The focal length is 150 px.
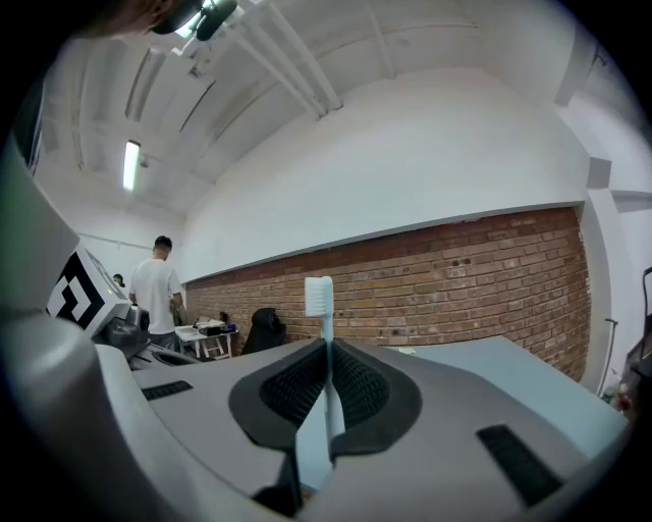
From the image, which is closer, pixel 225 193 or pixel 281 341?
pixel 281 341

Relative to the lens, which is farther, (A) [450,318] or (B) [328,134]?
(B) [328,134]

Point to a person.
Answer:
(156, 295)

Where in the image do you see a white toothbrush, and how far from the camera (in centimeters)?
[321,297], 10.3 centimeters

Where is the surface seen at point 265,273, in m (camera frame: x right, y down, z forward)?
(-0.612, 0.116, 1.451)

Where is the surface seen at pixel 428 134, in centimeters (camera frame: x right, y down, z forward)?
(67.9, -86.3, 75.0)

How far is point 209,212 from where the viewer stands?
2.210 m

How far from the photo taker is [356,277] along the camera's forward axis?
1.016m

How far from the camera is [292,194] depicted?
122.2 cm

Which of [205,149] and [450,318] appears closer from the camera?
[450,318]

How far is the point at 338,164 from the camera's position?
1.045 m

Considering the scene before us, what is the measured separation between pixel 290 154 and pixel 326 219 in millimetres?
933

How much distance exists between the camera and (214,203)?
2.156 m

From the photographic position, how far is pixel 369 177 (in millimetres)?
914

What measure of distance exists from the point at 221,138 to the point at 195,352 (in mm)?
2737

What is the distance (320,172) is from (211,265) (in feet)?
6.141

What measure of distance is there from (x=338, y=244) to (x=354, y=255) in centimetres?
13.1

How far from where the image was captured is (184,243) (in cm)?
286.3

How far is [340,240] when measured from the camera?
0.964 meters
